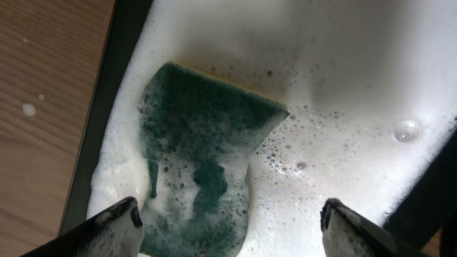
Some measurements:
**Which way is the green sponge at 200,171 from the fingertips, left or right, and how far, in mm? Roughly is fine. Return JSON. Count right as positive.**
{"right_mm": -15}

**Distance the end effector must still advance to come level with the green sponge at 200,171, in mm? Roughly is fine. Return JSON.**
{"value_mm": 31}

